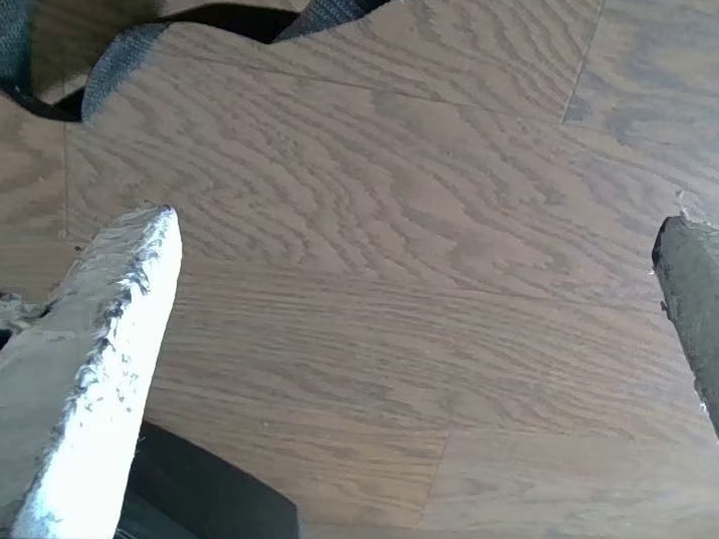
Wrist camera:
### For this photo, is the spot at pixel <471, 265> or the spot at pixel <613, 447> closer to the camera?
Between the spot at pixel <613, 447> and the spot at pixel <471, 265>, the nearer to the camera turns out to be the spot at pixel <471, 265>.

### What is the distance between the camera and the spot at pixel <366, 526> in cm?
The distance between the camera and the spot at pixel <366, 526> comes out to 60 cm.

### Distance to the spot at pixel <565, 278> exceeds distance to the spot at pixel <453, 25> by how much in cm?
Taking the spot at pixel <453, 25> as the reference, the spot at pixel <565, 278> is farther away by 9 cm.

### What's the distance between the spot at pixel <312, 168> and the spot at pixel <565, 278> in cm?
The real-world distance between the spot at pixel <312, 168> and the spot at pixel <565, 278> is approximately 20 cm.

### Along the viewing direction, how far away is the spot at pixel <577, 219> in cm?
The camera sees the spot at pixel <577, 219> at a depth of 44 cm.

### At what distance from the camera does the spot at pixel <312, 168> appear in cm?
The spot at pixel <312, 168> appears at a camera distance of 41 cm.

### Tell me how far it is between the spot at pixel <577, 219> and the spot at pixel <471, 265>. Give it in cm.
The spot at pixel <577, 219> and the spot at pixel <471, 265> are 8 cm apart.

